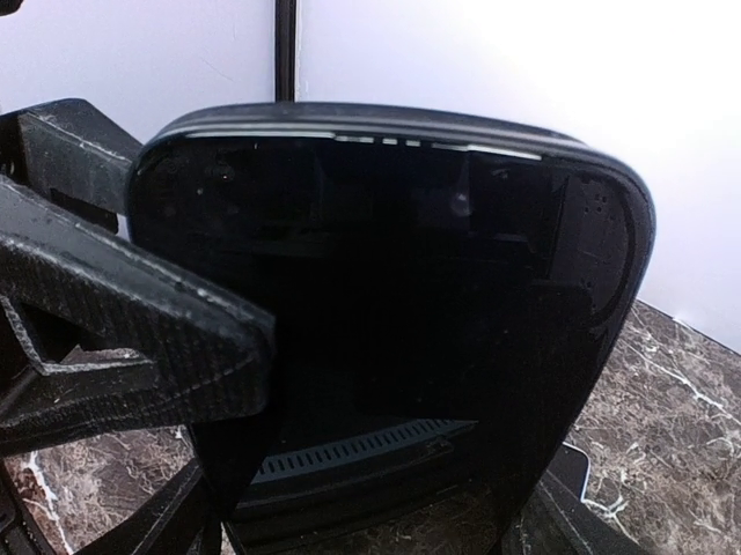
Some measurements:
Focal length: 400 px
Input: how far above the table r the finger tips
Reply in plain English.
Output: I'd estimate 239 millimetres.
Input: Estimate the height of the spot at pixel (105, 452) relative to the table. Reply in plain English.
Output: It's 0 millimetres up.
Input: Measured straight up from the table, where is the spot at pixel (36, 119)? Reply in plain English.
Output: It's 321 millimetres up.
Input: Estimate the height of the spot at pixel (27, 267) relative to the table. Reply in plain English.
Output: Its height is 309 millimetres.
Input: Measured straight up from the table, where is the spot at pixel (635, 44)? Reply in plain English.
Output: Its height is 358 millimetres.
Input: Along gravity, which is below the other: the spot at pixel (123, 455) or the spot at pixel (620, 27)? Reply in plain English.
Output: It's the spot at pixel (123, 455).
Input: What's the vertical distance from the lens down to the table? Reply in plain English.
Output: It's 339 millimetres up.
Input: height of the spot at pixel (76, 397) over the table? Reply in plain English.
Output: Its height is 283 millimetres.
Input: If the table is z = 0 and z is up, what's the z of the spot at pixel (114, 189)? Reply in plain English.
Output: It's 309 millimetres up.
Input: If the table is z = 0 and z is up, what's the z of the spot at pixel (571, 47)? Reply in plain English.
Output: Its height is 322 millimetres.
